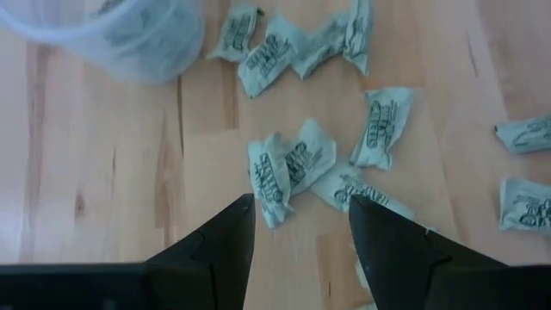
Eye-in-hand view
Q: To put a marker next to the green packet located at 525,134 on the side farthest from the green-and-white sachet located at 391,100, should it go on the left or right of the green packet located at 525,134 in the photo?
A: Right.
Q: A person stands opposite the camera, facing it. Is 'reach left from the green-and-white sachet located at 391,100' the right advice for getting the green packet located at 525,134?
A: Yes.
